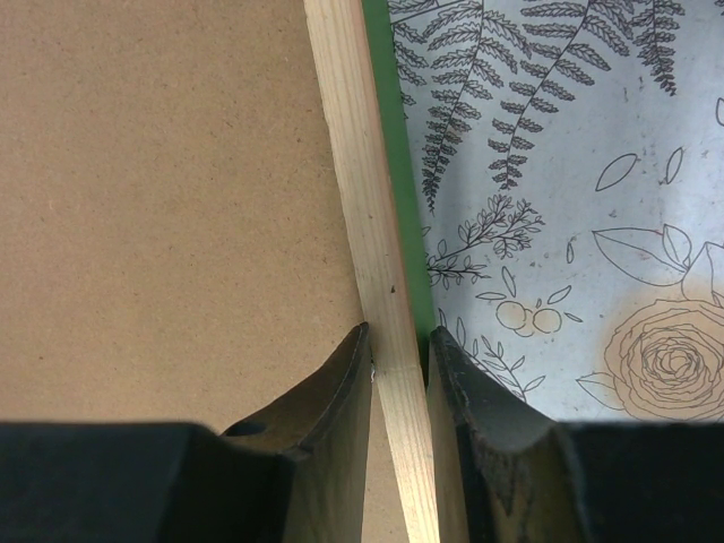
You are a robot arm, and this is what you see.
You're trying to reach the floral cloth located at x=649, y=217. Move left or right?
right

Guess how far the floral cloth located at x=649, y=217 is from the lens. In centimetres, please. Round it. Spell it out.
thirteen centimetres

